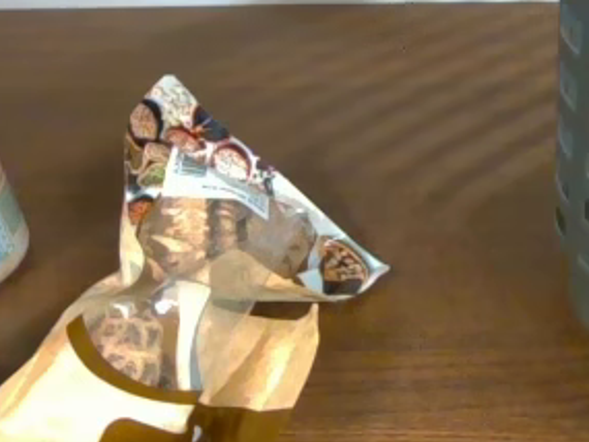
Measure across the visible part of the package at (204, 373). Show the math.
Actual size ≈ 8.9 cm
Edges: (83, 295), (282, 424)
Size in the image = sqrt((282 - 83)^2 + (424 - 295)^2) = 237 px
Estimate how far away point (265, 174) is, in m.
0.34
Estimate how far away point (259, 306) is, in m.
0.31
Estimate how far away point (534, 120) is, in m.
0.45
